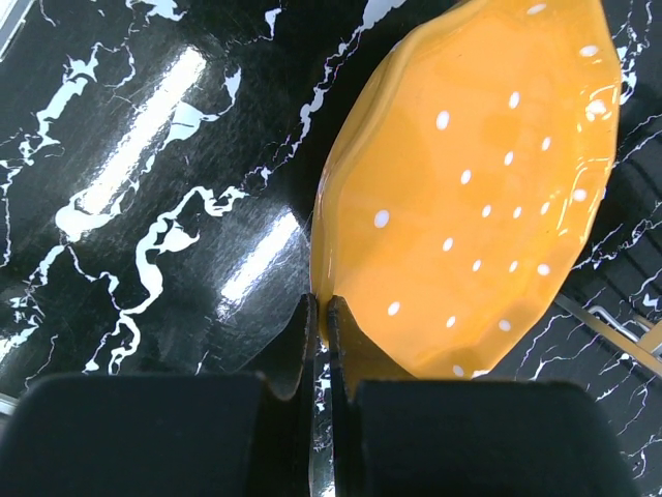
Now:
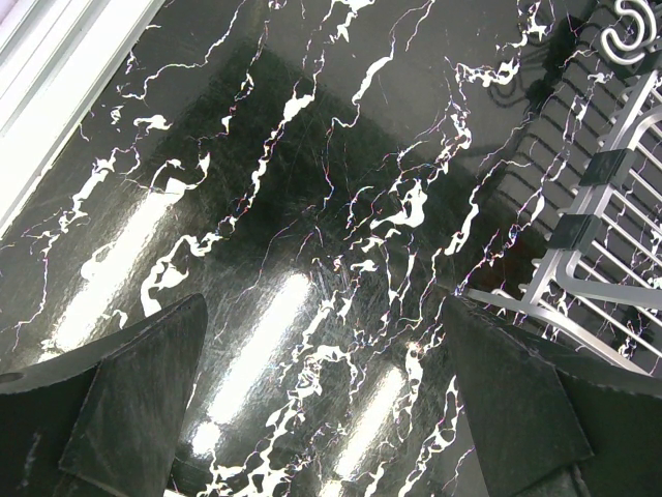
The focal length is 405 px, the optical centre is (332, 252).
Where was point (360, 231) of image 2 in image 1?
hidden
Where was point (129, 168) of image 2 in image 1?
[120, 78]
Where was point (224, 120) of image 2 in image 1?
[269, 16]
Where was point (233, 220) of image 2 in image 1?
[266, 172]
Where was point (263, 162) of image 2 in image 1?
[320, 91]
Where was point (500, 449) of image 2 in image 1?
on the gripper
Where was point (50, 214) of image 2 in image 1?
[5, 136]
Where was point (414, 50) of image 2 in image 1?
out of view
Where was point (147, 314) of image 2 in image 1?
[144, 280]
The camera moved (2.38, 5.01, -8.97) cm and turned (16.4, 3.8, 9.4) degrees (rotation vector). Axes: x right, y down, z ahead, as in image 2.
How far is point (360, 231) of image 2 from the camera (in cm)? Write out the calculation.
Match in image 1: hidden, so can't triangulate
Depth ≈ 32.9 cm
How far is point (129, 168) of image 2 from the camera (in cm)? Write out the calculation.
Match in image 1: (120, 78)
Lens distortion: small
With the camera's turn undone = (120, 78) rotated by (-16.4, -3.8, -9.4) degrees = (84, 236)
Shift in y = 236 − 168 = 68 px
Pixels from centre = 236 − 252 = -16 px
Depth = (focal length × move down − pixels from centre × move ahead) ÷ shift = (405 × 5.01 − (-16) × (-8.97)) ÷ 68 = (2029.05 − 143.52) ÷ 68 = 1885.53 ÷ 68 = 27.7 cm
